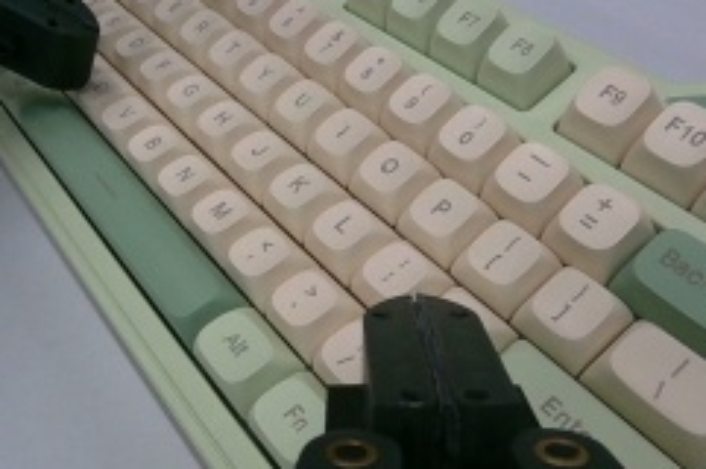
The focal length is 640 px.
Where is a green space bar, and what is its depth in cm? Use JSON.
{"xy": [180, 279], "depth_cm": 15.6}
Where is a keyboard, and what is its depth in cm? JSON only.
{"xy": [341, 142], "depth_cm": 16.5}
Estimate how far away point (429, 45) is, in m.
0.18
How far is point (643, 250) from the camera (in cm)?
12.7
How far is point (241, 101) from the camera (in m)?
0.19
